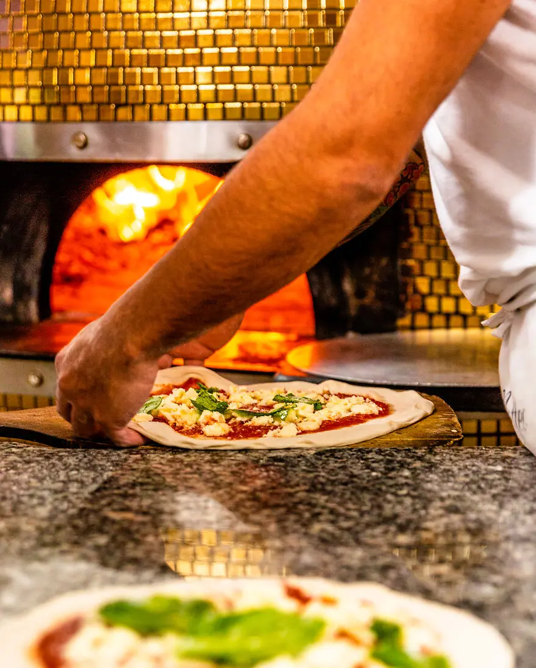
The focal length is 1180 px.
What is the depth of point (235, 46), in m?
1.641
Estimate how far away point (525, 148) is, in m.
0.929
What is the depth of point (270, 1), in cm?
162.8
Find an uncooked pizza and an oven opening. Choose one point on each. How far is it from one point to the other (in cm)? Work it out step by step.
Uncooked pizza: at (270, 413), depth ≈ 118.5 cm
Oven opening: at (141, 243), depth ≈ 188.8 cm
Difference in the image plane ≈ 30.5 cm
Depth difference = 188.8 − 118.5 = 70.3 cm
Straight-line distance = √(difference in the image plane² + depth difference²) = √(30.5² + 70.3²) = 76.6 cm
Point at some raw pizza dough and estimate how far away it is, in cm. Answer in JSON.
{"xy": [326, 439], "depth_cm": 111.2}
